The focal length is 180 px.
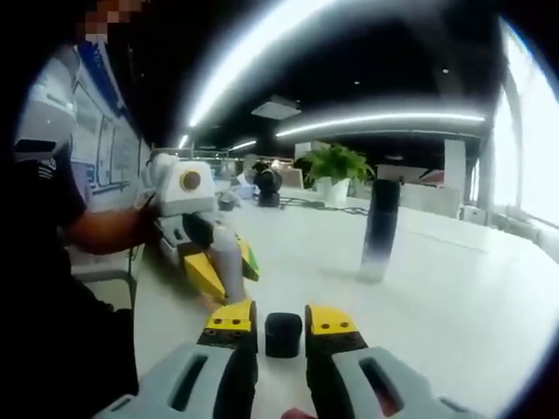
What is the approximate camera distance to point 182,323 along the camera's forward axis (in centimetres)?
11.7

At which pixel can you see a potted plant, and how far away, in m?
(336, 166), 0.901 m

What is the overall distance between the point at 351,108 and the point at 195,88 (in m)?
3.30

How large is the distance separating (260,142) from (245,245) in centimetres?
567.4

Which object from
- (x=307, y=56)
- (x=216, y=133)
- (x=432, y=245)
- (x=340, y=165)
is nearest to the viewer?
(x=432, y=245)

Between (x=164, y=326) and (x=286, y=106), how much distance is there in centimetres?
414.0

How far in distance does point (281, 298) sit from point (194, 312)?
8.8 centimetres

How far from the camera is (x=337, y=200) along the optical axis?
3.247 ft

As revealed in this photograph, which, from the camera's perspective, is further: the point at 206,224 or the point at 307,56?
the point at 307,56

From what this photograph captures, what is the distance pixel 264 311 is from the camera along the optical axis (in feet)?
0.50

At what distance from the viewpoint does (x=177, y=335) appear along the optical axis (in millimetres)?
102

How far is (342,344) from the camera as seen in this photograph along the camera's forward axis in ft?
0.20

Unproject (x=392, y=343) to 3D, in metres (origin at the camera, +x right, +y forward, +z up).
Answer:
(0.084, 0.103, -0.103)

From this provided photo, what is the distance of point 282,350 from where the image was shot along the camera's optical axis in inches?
3.89

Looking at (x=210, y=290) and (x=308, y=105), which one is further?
(x=308, y=105)

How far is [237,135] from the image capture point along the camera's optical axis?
510.2 centimetres

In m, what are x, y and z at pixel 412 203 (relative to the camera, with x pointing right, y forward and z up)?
(0.980, 1.218, 0.086)

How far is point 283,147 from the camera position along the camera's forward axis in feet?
18.22

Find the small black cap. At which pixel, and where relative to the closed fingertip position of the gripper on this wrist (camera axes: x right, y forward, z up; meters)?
(283, 334), offset (-0.014, -0.029, -0.021)
